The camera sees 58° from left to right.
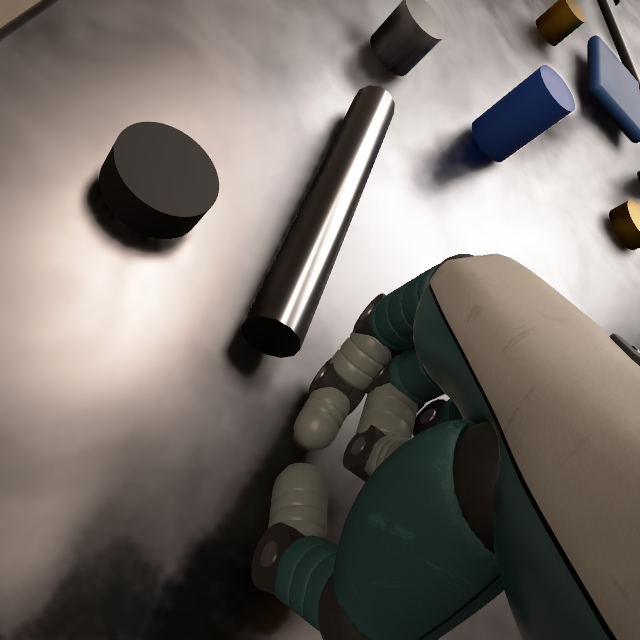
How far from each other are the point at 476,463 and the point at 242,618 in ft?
0.307

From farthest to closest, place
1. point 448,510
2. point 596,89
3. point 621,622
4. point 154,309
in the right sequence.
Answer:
point 596,89
point 154,309
point 448,510
point 621,622

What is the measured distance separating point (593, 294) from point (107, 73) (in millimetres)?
295

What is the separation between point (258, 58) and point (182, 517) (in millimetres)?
191

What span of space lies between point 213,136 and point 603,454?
18.1cm

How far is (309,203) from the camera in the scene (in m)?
0.212

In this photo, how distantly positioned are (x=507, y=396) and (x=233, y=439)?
0.322ft

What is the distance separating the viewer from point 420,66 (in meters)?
0.338

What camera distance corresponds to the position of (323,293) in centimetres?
21.9

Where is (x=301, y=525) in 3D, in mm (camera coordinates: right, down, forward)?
(-5, 54, 153)

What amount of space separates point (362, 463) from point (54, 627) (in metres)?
0.083

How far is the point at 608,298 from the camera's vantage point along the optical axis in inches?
14.46

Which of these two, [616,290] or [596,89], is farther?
[596,89]

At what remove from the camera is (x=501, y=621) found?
0.208 m

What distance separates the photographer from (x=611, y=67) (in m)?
0.515

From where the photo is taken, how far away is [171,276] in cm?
18.2

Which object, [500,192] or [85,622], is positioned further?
[500,192]

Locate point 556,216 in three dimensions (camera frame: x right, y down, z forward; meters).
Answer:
(0.150, -0.066, 0.369)

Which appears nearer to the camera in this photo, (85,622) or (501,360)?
(501,360)

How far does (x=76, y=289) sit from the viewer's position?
0.162 metres

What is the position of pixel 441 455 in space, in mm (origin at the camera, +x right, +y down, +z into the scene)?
(20, 23, 98)

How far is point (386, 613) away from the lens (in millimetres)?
105

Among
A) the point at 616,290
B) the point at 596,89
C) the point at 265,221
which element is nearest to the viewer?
the point at 265,221
